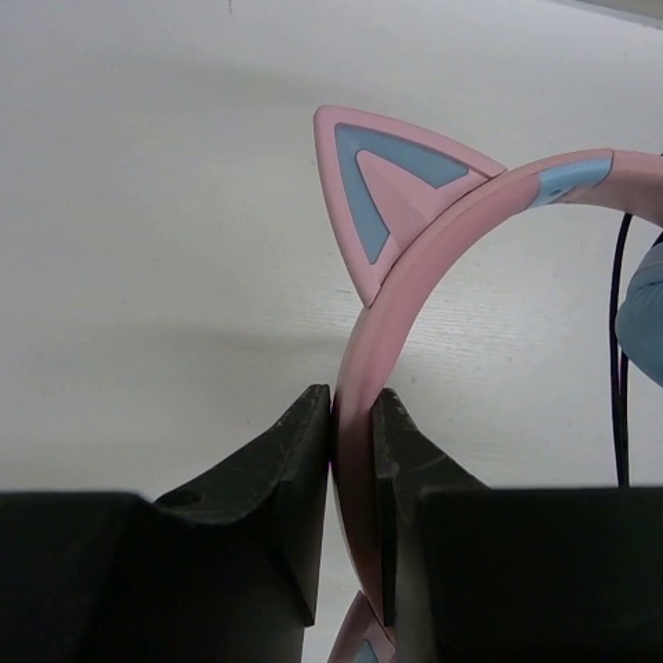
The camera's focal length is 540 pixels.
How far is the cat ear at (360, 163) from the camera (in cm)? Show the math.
Actual size ≈ 3.9 cm
Edges: (314, 117), (426, 228)
Apparent size = √((426 - 314)² + (228 - 117)²) = 158 px
Distance = focal length × actual size / apparent size = 540 × 3.9 / 158 = 13.3 cm
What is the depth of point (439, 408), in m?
0.40
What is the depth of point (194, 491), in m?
0.08
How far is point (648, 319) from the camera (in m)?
0.16
